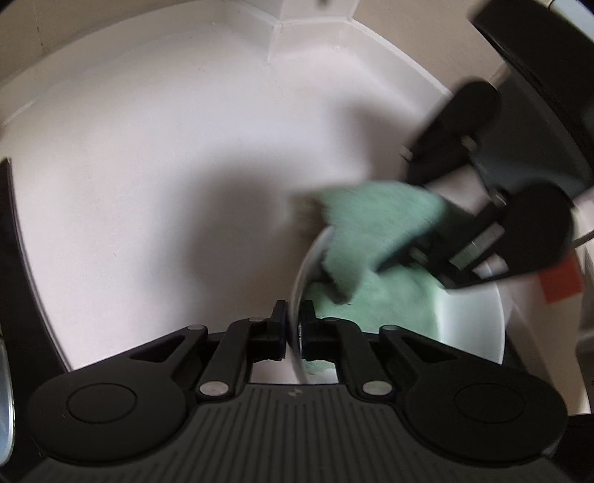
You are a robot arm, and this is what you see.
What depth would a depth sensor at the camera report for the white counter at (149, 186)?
Approx. 7.8 in.
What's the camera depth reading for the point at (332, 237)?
Approx. 6.5 in.
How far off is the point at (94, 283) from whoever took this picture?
Approx. 6.3 in.
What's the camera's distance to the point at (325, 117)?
Approx. 11.0 in.
